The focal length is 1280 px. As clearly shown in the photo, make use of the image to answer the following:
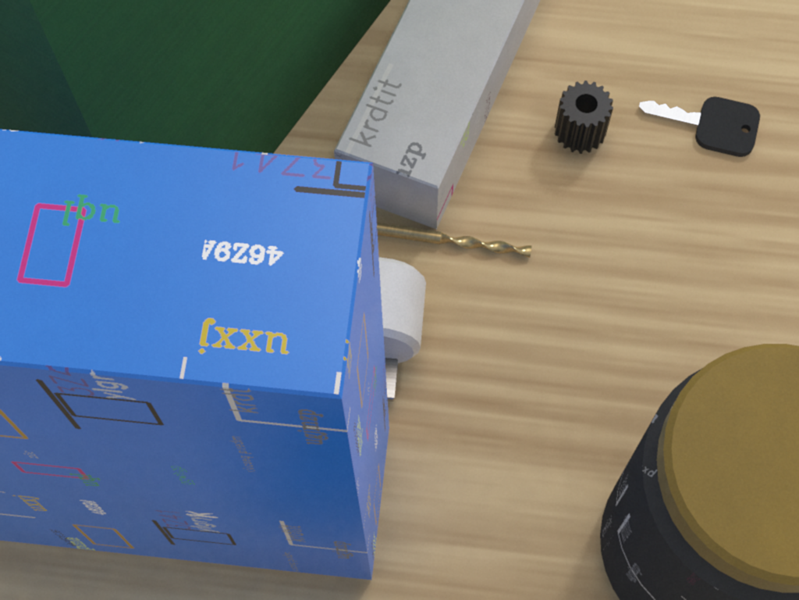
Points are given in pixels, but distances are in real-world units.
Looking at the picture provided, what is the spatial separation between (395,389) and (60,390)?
0.699 ft

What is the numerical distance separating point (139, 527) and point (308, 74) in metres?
0.207

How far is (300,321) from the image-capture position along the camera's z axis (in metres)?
0.287

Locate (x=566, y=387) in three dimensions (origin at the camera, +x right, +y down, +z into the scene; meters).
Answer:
(0.066, 0.034, 0.505)

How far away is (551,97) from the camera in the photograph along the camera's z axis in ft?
1.828

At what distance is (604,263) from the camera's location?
1.726 feet

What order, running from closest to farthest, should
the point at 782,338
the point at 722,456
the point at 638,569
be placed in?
1. the point at 722,456
2. the point at 638,569
3. the point at 782,338

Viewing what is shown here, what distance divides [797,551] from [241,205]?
0.184m

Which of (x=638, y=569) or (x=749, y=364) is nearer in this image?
(x=749, y=364)

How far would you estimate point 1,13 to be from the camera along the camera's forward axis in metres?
0.360

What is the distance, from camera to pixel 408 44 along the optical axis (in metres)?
0.524

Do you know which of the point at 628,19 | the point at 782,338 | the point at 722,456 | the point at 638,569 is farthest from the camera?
the point at 628,19

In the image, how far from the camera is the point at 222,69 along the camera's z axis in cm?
46.3

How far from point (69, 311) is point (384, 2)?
322 mm

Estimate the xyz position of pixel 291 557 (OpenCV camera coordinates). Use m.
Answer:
(-0.038, 0.091, 0.453)

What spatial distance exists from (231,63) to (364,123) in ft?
0.218

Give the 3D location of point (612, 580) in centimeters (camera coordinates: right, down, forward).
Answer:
(7.7, 10.2, 46.5)

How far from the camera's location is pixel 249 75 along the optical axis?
485 mm

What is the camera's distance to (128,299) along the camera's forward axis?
28.9 cm

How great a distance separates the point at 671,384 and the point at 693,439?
0.137 m

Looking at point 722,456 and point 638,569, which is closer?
point 722,456

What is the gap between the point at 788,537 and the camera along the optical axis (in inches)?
14.13

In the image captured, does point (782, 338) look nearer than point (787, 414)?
No
